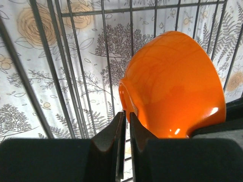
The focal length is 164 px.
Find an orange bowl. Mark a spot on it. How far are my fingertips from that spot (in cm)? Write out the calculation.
Where the fingertips would meet: at (126, 113), depth ≈ 14.9 cm
Orange bowl: at (172, 83), depth ≈ 11.8 cm
Ahead = object depth − fingertip depth = 11.8 − 14.9 = -3.1 cm
Right of the fingertips ≈ 3.3 cm
Down from the fingertips ≈ -2.5 cm
Straight-line distance = √(ahead² + right² + down²) = √((-3.1)² + 3.3² + (-2.5)²) = 5.2 cm
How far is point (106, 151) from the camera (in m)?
0.058
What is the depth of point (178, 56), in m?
0.121
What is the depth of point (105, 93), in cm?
23.3
